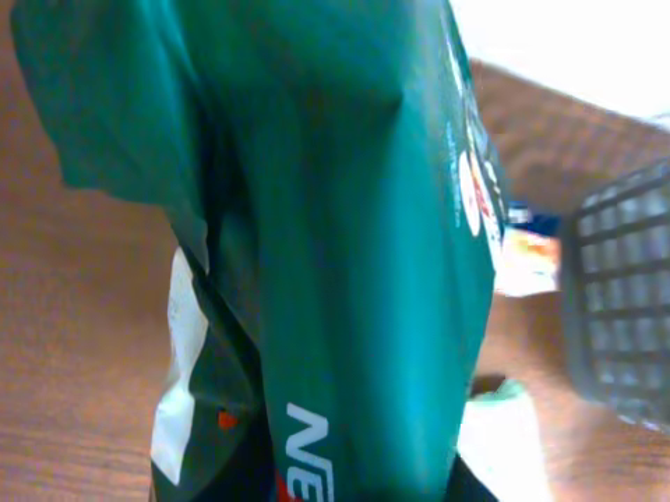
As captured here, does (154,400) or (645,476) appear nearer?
(154,400)

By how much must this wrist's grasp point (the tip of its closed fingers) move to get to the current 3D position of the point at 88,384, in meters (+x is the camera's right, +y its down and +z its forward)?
(-0.162, 0.052, 0.202)

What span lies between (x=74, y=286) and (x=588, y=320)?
0.427 meters

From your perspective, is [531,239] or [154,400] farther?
[531,239]

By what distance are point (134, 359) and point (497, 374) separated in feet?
1.001

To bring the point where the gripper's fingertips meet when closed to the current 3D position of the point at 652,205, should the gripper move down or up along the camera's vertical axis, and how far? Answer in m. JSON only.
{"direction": "up", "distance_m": 0.071}

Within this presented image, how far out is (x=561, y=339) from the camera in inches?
17.60

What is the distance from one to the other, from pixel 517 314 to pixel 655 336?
4.59 inches

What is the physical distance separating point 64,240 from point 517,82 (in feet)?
1.526

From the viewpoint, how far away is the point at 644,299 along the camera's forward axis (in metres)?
0.354

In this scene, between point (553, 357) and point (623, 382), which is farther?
point (553, 357)

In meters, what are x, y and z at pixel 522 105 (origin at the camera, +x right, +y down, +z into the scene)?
(0.208, -0.162, 0.493)

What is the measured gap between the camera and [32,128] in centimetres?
31.7

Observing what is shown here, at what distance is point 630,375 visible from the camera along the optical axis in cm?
36.6

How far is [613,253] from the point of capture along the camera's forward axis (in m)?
0.388

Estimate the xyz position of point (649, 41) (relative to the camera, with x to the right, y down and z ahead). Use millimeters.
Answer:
(310, -207, 432)

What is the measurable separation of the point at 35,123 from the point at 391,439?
0.351m

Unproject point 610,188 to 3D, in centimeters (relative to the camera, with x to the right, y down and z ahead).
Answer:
(25.7, -5.8, 41.1)

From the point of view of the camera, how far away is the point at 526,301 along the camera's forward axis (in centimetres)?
44.0

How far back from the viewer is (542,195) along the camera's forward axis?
47.6 cm

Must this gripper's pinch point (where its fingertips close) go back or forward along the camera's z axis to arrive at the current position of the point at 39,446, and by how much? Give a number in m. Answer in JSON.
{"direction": "forward", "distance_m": 0.186}

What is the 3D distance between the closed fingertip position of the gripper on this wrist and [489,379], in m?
0.350

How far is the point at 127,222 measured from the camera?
32.6 centimetres

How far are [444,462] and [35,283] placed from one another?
1.030ft

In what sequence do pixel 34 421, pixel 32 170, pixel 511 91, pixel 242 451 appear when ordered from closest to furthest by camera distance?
pixel 242 451 < pixel 34 421 < pixel 32 170 < pixel 511 91

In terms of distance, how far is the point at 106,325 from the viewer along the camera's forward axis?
1.009ft

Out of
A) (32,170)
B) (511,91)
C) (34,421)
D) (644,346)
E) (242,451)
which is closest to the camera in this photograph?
(242,451)
